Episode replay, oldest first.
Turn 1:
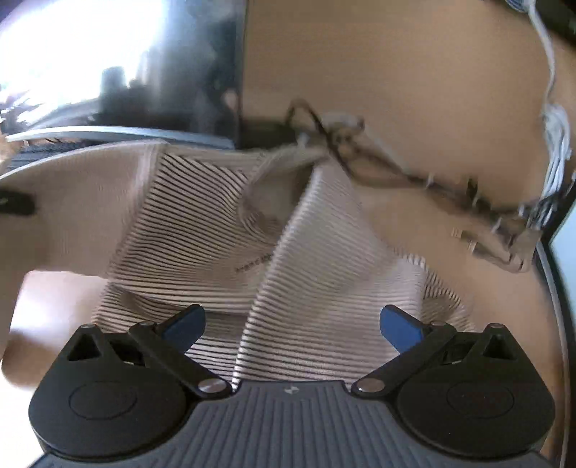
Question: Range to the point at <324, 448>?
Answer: 4.0 cm

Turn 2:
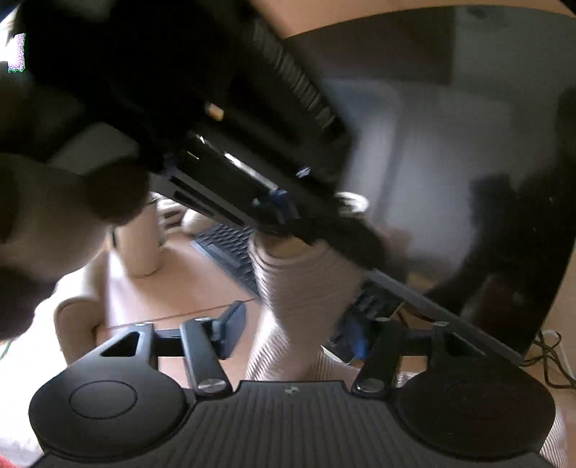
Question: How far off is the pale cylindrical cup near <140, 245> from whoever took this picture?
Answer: 39.2 cm

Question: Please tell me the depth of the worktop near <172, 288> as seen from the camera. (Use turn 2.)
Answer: 42.4 cm

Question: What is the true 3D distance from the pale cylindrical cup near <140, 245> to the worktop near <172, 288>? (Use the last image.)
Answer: 9.2 cm

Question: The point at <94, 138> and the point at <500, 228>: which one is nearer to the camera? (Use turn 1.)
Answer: The point at <94, 138>

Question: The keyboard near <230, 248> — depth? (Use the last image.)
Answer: 52.3 cm

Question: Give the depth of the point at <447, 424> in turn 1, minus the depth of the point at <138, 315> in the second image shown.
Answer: -30.5 cm

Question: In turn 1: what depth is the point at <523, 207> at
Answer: 23.9 cm

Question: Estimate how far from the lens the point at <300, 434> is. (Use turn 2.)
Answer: 4.2 cm

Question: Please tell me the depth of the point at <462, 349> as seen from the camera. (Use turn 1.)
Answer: 7.4 cm

